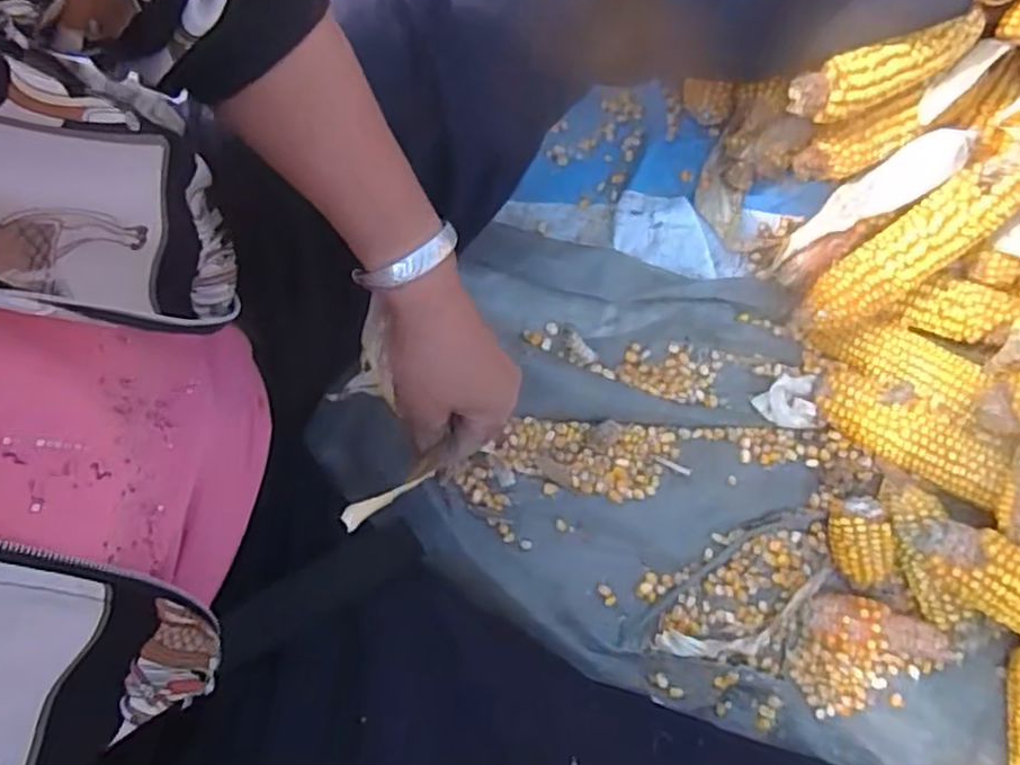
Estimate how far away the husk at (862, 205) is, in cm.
57.7
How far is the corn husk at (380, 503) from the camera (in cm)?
42.5
